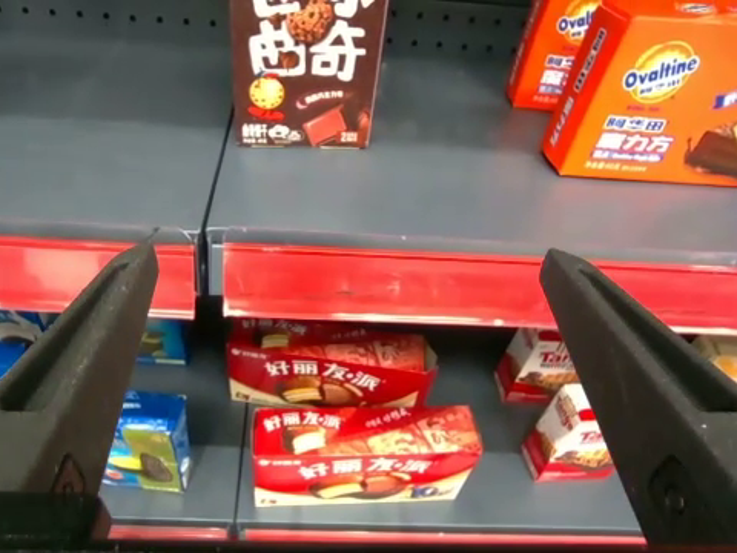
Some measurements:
Q1. Would you say the spot at (438, 60) is behind the spot at (85, 94), depth-wise, from the camera's view?
A1. yep

Q2. Identify the one closer to the camera: the spot at (343, 366) or the spot at (151, 211).
A2. spot at (151, 211)

Q3. Tell me whether the spot at (481, 349) is closer to the camera than the spot at (252, 100).
A3. nope

Q4. Estimate the camera's range to the spot at (642, 271). Report lengths in meters. Number only.
A4. 0.273

